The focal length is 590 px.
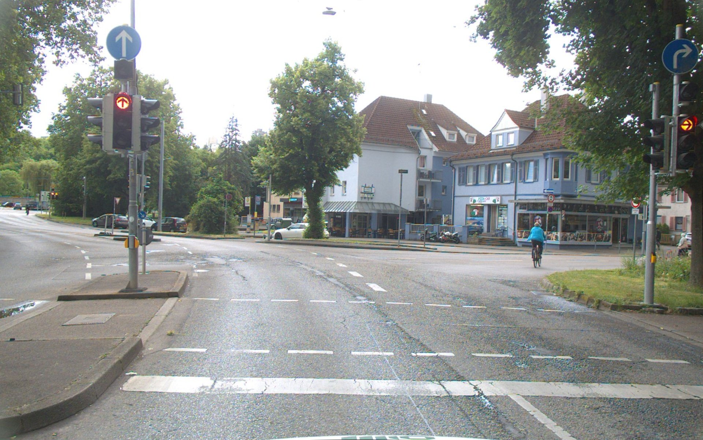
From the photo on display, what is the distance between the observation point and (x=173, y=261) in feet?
61.8

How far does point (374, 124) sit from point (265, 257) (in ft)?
130

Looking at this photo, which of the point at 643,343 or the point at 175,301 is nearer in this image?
the point at 643,343

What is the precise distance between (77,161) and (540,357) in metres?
74.7

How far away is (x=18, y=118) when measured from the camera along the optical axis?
34587 mm

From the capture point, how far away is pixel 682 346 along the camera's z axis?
7.75 m

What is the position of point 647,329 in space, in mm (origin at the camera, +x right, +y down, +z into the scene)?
(4431, 1641, 9025)

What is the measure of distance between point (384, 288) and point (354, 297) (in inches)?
67.5

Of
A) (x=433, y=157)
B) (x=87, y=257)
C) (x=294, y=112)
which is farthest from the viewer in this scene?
(x=433, y=157)

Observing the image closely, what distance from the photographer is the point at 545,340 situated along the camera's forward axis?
309 inches

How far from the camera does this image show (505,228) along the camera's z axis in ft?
162

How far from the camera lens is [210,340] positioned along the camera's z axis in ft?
23.2

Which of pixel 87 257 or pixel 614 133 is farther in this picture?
pixel 87 257

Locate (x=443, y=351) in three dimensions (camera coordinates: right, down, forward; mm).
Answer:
(1001, 1502, 6892)

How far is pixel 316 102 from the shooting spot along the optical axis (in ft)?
111

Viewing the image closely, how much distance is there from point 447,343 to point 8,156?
182 feet

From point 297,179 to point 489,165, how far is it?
20.5 m

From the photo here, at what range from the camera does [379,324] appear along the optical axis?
8485mm

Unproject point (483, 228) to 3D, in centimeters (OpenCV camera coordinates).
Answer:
(1103, 105, 5182)

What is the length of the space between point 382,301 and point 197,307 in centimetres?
332

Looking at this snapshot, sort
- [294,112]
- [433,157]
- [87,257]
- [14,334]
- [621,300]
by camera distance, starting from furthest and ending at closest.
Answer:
[433,157] → [294,112] → [87,257] → [621,300] → [14,334]

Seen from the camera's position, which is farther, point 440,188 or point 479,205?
point 440,188

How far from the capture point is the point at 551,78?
17.3 meters
